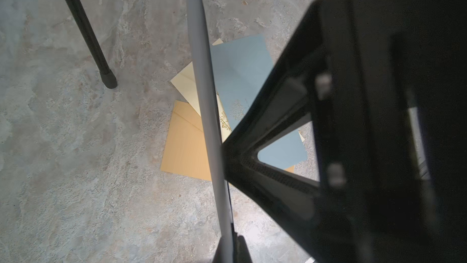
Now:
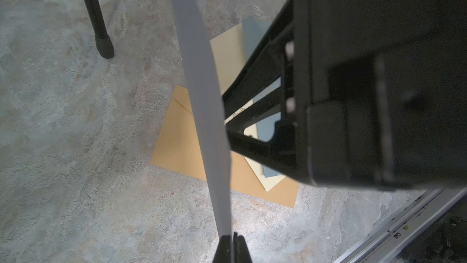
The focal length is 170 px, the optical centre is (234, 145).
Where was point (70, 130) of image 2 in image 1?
[90, 153]
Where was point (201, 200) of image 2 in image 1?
[205, 199]
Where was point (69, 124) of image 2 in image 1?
[88, 148]
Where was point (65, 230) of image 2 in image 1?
[97, 235]
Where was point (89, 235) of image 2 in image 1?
[116, 237]
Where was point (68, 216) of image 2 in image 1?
[98, 223]
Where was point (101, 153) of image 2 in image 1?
[117, 169]
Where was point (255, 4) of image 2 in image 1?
[234, 16]
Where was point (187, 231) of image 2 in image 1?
[196, 226]
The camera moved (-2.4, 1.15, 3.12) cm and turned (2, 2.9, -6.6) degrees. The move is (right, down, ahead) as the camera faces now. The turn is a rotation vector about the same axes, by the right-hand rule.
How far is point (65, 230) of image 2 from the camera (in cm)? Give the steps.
Match in image 1: (97, 235)
Lens distortion: small, but non-square pixels can throw off triangulation
Estimated depth ≈ 20.4 cm
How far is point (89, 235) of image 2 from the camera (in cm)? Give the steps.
Match in image 1: (116, 237)
Lens distortion: small, but non-square pixels can throw off triangulation
Estimated depth ≈ 20.9 cm
